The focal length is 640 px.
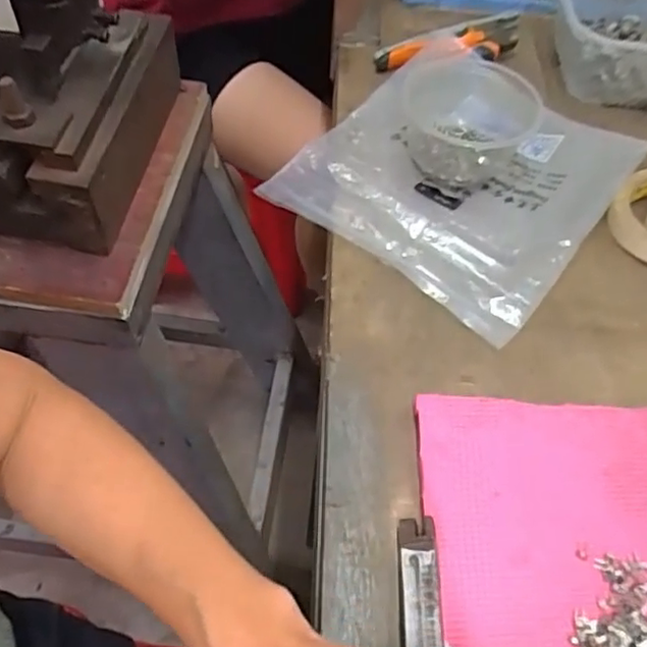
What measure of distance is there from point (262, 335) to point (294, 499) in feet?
0.961

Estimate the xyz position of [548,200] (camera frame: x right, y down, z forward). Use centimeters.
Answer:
(18.7, -10.3, 53.8)

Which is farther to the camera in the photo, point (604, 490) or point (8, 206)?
point (8, 206)

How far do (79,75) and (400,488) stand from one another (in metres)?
0.413

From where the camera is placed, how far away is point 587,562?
0.362 metres

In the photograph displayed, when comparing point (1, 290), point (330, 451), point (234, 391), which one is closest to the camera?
point (330, 451)

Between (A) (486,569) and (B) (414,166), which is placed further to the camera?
(B) (414,166)

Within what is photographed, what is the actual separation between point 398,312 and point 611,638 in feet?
0.774

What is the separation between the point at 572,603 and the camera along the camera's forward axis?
1.142 feet

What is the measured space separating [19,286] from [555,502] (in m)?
0.421

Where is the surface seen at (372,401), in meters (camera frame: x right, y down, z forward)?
(0.032, 0.052, 0.422)

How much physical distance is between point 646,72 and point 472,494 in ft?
1.556

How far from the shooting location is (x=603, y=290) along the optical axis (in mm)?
490

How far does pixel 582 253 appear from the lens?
0.506 meters

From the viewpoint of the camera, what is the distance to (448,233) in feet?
1.696

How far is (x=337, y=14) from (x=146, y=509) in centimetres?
54.6

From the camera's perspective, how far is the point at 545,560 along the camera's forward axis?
1.185 ft

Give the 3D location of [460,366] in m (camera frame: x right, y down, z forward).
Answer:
(0.095, 0.030, 0.447)

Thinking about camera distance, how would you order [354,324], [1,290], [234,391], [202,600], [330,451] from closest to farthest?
[202,600] < [330,451] < [354,324] < [1,290] < [234,391]

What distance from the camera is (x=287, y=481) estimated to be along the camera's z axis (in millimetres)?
1120

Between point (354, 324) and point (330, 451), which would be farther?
point (354, 324)

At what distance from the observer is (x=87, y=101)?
0.507m

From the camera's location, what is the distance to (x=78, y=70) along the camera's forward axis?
1.739 ft
